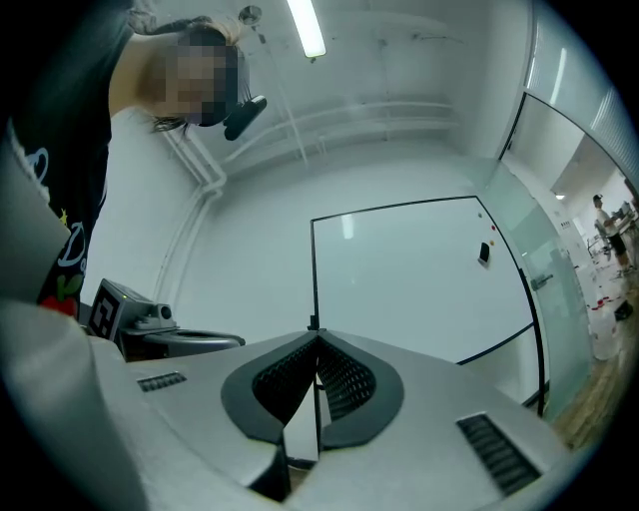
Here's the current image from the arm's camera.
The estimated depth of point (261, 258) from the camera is 134.9 cm.
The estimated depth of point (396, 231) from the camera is 73.4 cm.
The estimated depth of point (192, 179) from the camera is 144.2 cm.
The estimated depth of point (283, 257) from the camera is 129.5 cm.
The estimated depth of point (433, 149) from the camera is 155.9 cm.
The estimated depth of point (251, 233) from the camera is 153.4 cm.
